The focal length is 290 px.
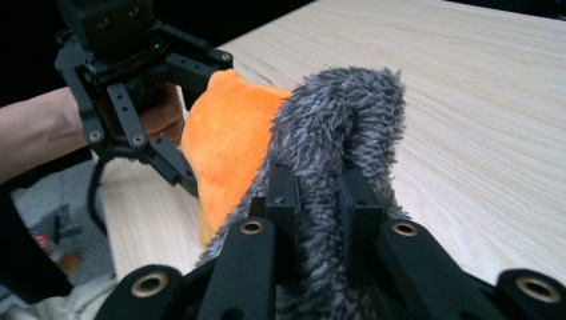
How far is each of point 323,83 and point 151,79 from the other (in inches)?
5.71

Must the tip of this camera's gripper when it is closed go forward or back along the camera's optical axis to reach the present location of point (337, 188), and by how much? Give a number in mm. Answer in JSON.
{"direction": "back", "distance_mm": 26}

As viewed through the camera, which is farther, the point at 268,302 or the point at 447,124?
the point at 447,124

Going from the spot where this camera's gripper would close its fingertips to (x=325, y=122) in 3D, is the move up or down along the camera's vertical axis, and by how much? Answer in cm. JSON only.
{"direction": "up", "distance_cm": 1.8}

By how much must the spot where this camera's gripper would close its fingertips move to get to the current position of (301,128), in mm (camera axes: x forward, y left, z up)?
(-19, 3, 17)

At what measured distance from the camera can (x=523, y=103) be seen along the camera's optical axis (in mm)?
293

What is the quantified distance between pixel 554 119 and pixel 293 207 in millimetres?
327

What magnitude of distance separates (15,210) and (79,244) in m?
0.914

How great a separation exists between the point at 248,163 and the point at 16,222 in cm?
46.4

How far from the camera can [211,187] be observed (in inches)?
4.69

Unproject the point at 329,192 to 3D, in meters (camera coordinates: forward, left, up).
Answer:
(0.085, -0.014, -0.010)

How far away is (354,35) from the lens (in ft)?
1.540

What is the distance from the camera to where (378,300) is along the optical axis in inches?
2.72

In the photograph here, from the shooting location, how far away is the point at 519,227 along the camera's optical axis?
0.213 m

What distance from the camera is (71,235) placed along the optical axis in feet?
3.921

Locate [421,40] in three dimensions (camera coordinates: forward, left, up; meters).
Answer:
(0.415, -0.199, 0.172)

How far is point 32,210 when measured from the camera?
1.364m

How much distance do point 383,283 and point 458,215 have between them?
0.655ft

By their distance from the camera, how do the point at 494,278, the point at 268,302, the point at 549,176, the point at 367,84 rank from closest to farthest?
1. the point at 268,302
2. the point at 367,84
3. the point at 494,278
4. the point at 549,176

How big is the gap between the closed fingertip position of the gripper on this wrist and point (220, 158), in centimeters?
3.4

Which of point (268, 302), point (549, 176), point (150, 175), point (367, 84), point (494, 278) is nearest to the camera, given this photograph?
point (268, 302)

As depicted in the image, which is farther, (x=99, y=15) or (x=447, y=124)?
(x=447, y=124)

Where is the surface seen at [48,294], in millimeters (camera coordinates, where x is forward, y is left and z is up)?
(440, 357, -205)

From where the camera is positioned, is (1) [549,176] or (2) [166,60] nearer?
(2) [166,60]

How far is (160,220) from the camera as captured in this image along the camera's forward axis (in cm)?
29.1

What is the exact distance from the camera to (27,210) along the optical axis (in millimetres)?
1373

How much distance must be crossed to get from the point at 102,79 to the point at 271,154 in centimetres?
14.1
